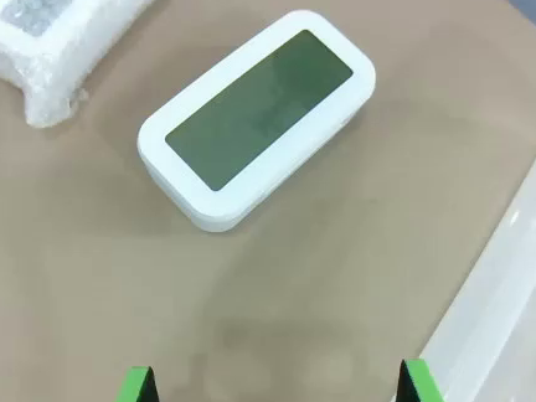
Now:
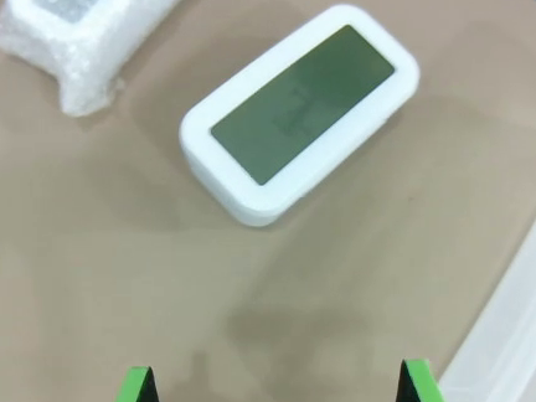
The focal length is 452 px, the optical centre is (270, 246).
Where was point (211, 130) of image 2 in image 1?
[166, 138]
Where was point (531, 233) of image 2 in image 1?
[498, 233]
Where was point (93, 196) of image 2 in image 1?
[59, 206]
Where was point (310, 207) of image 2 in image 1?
[271, 212]
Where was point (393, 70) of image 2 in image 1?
[351, 73]
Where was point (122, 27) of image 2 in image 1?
[83, 40]
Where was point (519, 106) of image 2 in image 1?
[485, 106]
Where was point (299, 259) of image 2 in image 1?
[261, 264]
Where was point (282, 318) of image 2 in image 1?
[244, 322]
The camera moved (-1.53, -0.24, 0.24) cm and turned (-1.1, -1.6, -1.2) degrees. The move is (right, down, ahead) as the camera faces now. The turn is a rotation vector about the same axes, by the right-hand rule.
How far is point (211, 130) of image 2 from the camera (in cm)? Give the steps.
Same point in image 1: (166, 138)
Lens distortion: small
With the camera's turn undone = (166, 138) rotated by (1.1, 1.6, 1.2) degrees = (181, 127)
Parallax in x = 181 − 211 = -30 px
Pixels from centre = 181 − 270 = -89 px
Depth = (focal length × move right − pixels from centre × move ahead) ÷ parallax = (452 × (-1.53) − (-89) × 0.24) ÷ (-30) = (-691.56 − (-21.36)) ÷ (-30) = -670.2 ÷ (-30) = 22.3 cm
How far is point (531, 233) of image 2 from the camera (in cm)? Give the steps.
Same point in image 1: (498, 233)
Lens distortion: too large to triangulate
Depth ≈ 27.9 cm
